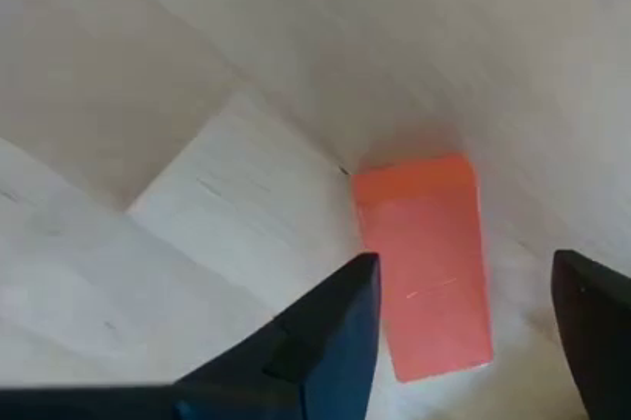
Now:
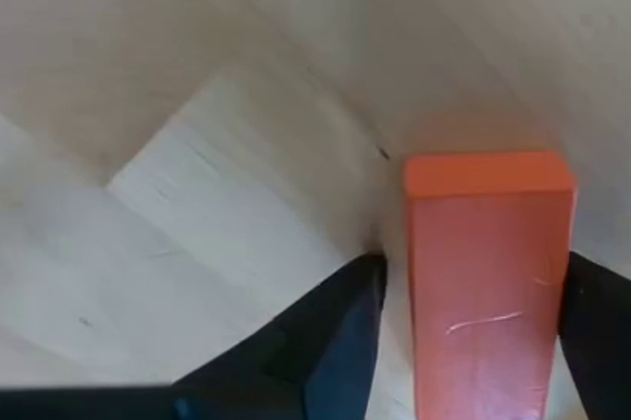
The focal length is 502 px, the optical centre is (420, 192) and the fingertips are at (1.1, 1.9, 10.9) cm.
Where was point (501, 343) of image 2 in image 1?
[447, 304]
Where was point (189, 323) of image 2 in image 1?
[196, 319]
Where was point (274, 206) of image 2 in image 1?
[262, 218]
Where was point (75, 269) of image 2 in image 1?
[100, 281]
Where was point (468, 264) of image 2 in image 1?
[410, 246]
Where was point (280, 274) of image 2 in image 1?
[271, 272]
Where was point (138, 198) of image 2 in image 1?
[153, 221]
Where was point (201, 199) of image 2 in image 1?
[203, 217]
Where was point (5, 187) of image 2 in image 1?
[45, 219]
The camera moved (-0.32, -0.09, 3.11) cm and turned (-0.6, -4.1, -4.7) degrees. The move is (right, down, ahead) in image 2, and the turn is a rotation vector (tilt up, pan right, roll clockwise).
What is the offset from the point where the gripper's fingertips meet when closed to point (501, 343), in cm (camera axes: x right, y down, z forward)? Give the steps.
In image 1: (447, 304)
Lens distortion: small
Corrected for the turn = (447, 304) rotated by (0.6, 4.1, 4.7) degrees = (474, 302)
Shift in y = 302 - 343 = -41 px
Pixels from centre = 302 - 192 = 110 px
Depth = (focal length · move down - pixels from centre · move ahead) / shift = (502 · (-0.09) - 110 · 3.11) / (-41) = (-45.18 - 342.1) / (-41) = -387.28 / (-41) = 9.4 cm
Right of the camera = (x - centre x) · depth / focal length = (501 - 420) · 9.4 / 502 = 1.5 cm
Down from the camera = (y - centre y) · depth / focal length = (343 - 192) · 9.4 / 502 = 2.8 cm
From the fingertips = (right, down, depth) - fingertips = (1.5, 2.8, 9.4) - (1.1, 1.9, 10.9) = (0.4, 0.9, -1.5) cm
Between the fingers? yes
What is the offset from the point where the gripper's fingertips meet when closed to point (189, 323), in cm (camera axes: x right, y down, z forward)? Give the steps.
In image 1: (196, 319)
Lens distortion: small
Corrected for the turn = (196, 319) rotated by (0.6, 4.1, 4.7) degrees = (229, 293)
Shift in x = 229 - 189 = 40 px
Pixels from centre = 229 - 420 = -191 px
Depth = (focal length · move right - pixels from centre · move ahead) / shift = (502 · (-0.32) - (-191) · 3.11) / 40 = (-160.64 - (-594.01)) / 40 = 433.37 / 40 = 10.8 cm
Right of the camera = (x - centre x) · depth / focal length = (189 - 420) · 10.8 / 502 = -5.0 cm
Down from the camera = (y - centre y) · depth / focal length = (323 - 192) · 10.8 / 502 = 2.8 cm
From the fingertips = (right, down, depth) - fingertips = (-5.0, 2.8, 10.8) - (1.1, 1.9, 10.9) = (-6.1, 0.9, -0.1) cm
Between the fingers? no
